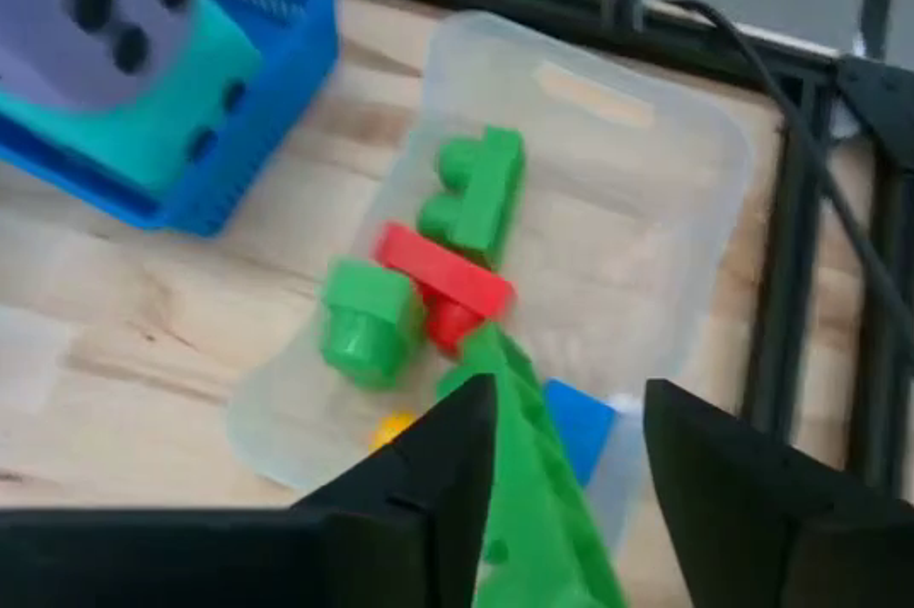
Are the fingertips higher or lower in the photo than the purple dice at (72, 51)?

Lower.

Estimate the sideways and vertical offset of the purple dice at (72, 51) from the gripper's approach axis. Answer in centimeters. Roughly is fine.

15 centimeters left, 7 centimeters up.

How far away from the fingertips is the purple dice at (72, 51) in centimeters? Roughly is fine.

19 centimeters.

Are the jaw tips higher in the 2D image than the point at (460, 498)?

Yes.

